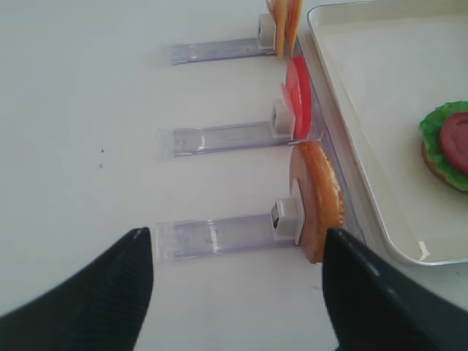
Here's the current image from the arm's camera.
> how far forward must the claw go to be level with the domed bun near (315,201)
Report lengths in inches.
4.7 in
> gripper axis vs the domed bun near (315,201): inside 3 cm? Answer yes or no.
No
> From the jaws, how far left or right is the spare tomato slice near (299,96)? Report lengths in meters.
Right 0.061 m
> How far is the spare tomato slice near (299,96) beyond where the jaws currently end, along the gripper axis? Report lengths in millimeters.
228 mm
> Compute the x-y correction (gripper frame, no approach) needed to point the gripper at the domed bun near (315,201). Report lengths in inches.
Right 2.2 in; down 1.9 in
